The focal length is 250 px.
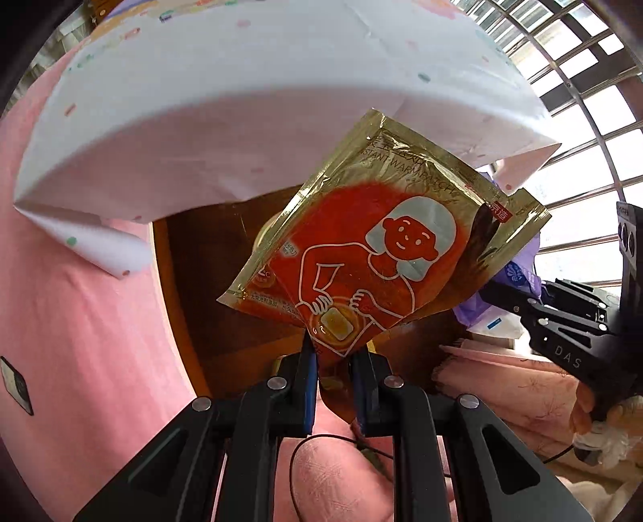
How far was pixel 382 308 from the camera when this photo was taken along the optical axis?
0.09 m

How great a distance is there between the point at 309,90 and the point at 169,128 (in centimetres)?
9.5

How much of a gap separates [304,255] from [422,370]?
0.87m

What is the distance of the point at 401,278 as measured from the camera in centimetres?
8.2

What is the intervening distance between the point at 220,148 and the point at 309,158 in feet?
0.28

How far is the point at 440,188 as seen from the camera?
7.3 centimetres

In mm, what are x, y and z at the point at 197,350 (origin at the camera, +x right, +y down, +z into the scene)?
(-386, 224, 632)

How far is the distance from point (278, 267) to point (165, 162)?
0.482 ft

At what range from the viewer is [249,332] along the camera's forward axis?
68.5cm

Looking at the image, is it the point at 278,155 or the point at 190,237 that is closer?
the point at 278,155

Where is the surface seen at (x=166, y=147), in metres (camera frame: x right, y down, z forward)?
(-0.115, -0.090, 0.130)

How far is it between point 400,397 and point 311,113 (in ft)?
0.58

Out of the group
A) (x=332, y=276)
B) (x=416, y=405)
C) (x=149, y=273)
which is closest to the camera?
(x=416, y=405)

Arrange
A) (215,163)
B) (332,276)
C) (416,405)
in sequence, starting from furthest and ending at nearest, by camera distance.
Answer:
(215,163)
(332,276)
(416,405)

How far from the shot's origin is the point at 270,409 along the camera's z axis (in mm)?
64

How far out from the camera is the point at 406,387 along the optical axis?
0.235 feet

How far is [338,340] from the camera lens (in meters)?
0.09

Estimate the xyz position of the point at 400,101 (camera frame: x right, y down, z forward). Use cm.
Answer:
(5.4, -13.1, 14.9)

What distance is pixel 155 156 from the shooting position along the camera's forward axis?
133mm

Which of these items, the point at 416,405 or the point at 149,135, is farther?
the point at 149,135

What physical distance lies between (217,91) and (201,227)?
25.83 inches

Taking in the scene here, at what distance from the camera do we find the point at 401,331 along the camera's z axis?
2.591 feet

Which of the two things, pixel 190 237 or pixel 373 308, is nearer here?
pixel 373 308
